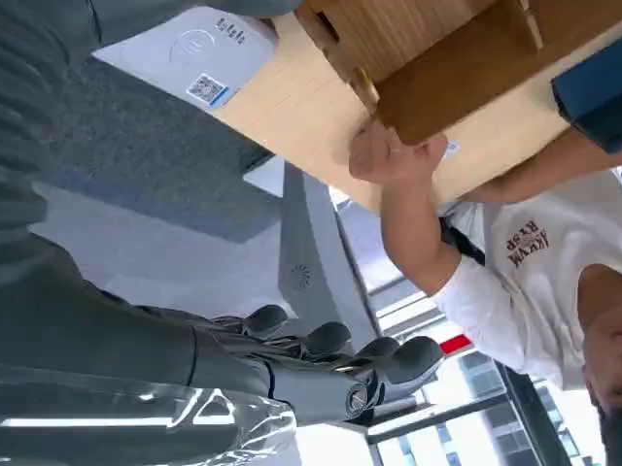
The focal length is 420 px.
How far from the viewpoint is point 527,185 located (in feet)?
2.115

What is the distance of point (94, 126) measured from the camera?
4.483 ft

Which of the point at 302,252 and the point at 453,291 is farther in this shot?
the point at 302,252

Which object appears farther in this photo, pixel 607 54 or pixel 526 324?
pixel 526 324

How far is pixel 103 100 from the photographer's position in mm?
1285

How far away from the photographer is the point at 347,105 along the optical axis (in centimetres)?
44.4

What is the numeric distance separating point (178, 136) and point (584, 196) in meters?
1.258

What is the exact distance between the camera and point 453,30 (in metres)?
0.279

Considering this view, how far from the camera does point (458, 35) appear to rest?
0.277 metres

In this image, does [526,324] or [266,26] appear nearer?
[266,26]

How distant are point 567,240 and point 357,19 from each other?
0.665m

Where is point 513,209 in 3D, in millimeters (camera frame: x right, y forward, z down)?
(415, 840, -49)

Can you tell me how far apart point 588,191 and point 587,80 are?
0.296 metres

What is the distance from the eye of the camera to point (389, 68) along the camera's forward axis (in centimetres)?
29.5

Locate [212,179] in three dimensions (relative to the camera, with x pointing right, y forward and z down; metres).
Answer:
(-0.407, 1.767, -0.223)

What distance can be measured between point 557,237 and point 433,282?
0.254 meters

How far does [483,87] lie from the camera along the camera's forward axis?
0.256 meters

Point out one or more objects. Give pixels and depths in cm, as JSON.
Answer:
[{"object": "box", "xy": [462, 58], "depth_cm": 27.0}]
